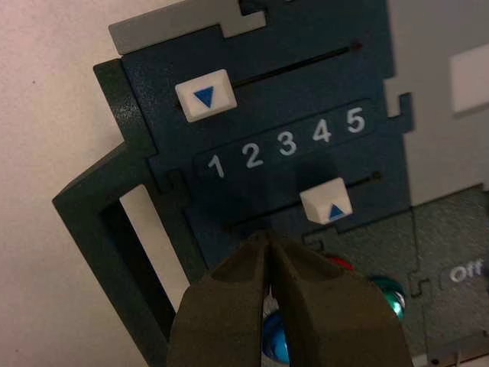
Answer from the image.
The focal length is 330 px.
Depth-wise, of the top slider at (205, 95) and the bottom slider at (326, 203), the nearer is the top slider.
